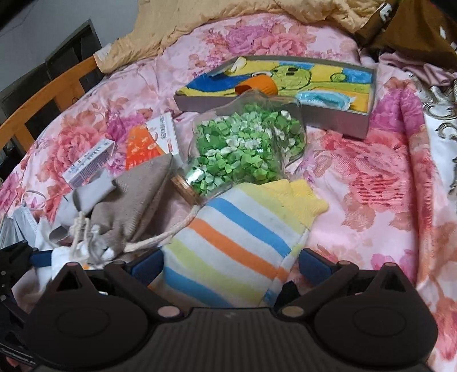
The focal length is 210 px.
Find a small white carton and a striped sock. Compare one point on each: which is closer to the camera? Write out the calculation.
Small white carton: pixel (88, 163), depth ≈ 30.0 cm
Striped sock: pixel (236, 240), depth ≈ 16.0 cm
Comparison: 16.0 < 30.0
Answer: striped sock
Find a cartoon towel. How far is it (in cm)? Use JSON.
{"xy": [285, 83], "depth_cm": 38.6}
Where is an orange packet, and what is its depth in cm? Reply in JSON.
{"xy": [142, 149], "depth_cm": 27.2}
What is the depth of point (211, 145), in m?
0.243
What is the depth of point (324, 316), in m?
0.050
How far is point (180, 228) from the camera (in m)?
0.171
